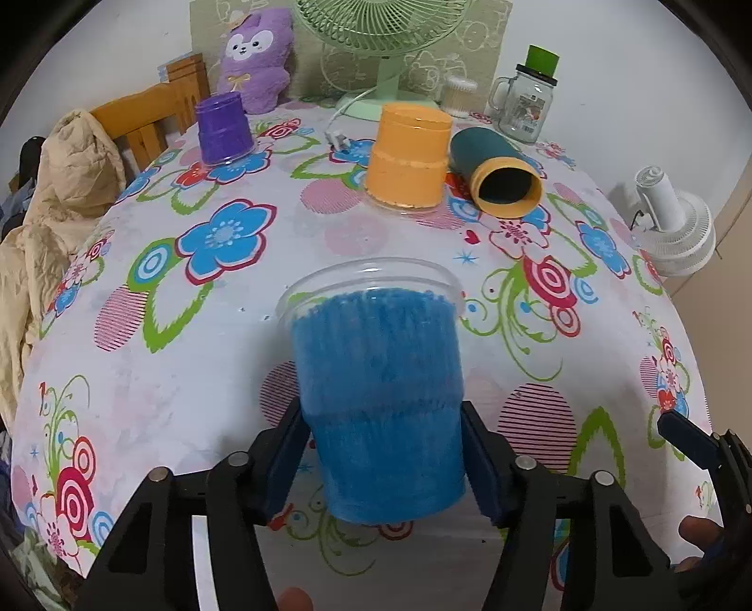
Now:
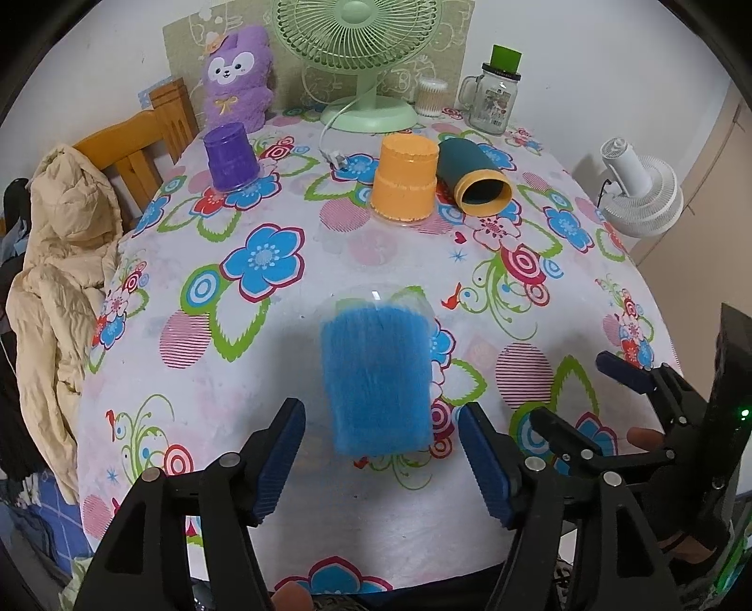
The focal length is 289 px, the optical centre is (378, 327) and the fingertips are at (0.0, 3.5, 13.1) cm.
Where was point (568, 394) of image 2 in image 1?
[591, 460]
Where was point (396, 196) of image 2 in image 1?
[393, 174]
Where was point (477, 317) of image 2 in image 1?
[483, 342]
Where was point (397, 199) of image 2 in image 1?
[394, 177]
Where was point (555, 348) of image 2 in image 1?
[582, 396]
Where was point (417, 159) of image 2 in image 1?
[423, 126]
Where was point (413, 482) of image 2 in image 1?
[347, 565]
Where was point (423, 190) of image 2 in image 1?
[429, 168]
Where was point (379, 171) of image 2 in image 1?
[376, 143]
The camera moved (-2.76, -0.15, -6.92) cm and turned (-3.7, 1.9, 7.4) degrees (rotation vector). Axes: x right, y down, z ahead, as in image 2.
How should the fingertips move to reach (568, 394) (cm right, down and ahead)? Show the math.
In image 1: (591, 460)
Lens distortion: too large to triangulate
Depth ≈ 20.6 cm
Right of the camera ≈ 16.4 cm
Down from the camera ≈ 5.8 cm
From the fingertips = (right, down, depth) - fingertips = (16.4, 5.8, 20.6) - (0.0, 3.5, 13.1) = (16.4, 2.3, 7.5) cm
Between the fingers? no
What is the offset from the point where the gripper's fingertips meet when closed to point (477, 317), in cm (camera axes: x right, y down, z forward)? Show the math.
In image 1: (483, 342)
Lens distortion: small
Corrected for the turn = (483, 342) rotated by (3.7, -1.9, -7.4) degrees = (472, 310)
Disparity in y = 310 - 317 = -7 px, too small to triangulate
Depth ≈ 23.6 cm
Right of the camera ≈ 8.4 cm
Down from the camera ≈ -0.8 cm
From the fingertips = (right, down, depth) - fingertips = (8.4, -0.8, 23.6) - (0.0, 3.5, 13.1) = (8.4, -4.3, 10.5) cm
Between the fingers? no
